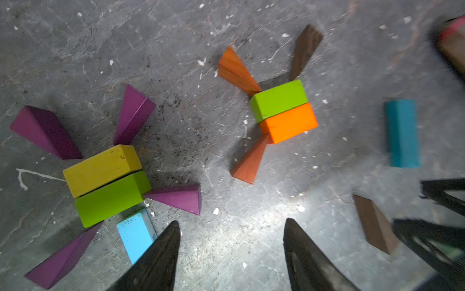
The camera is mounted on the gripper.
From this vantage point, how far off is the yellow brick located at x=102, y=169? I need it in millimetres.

166 millimetres or so.

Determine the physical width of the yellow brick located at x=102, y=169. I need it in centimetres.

Around 3.0 centimetres across.

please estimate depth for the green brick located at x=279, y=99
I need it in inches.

Approximately 7.5 inches.

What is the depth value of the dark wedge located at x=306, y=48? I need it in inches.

Close to 7.9 inches.

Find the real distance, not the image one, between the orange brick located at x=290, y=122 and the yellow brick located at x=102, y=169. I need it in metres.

Somewhere around 0.208 metres.

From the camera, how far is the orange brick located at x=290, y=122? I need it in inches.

Roughly 7.5 inches from the viewpoint.

